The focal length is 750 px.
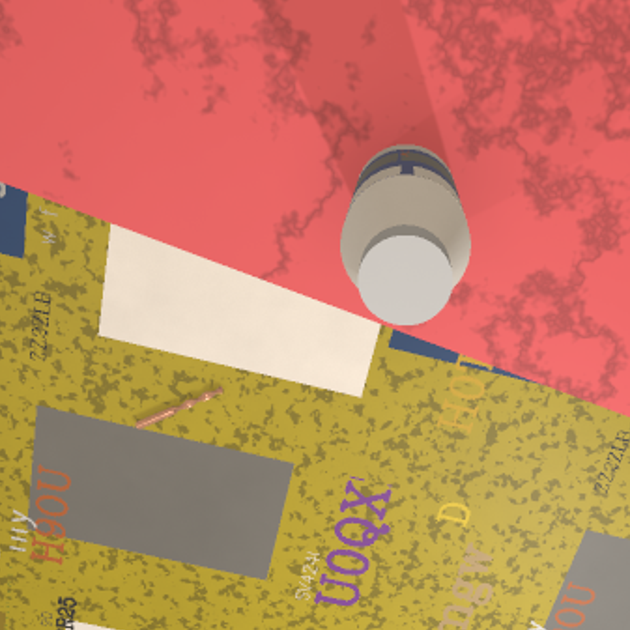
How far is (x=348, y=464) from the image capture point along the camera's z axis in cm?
41.2

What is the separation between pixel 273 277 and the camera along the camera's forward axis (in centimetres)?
37.7

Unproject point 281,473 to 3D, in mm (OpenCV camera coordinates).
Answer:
(-19, 89, 419)

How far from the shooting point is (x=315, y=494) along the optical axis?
421 mm

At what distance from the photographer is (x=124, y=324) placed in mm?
396

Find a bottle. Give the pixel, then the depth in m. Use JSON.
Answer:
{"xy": [404, 234], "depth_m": 0.229}

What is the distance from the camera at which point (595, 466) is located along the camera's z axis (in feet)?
1.30

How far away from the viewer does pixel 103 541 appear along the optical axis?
44.8 cm

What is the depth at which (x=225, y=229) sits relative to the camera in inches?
14.59

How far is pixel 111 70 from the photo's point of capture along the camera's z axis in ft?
1.15

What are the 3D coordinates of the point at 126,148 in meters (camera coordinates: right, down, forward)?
(-0.087, -0.077, 0.362)
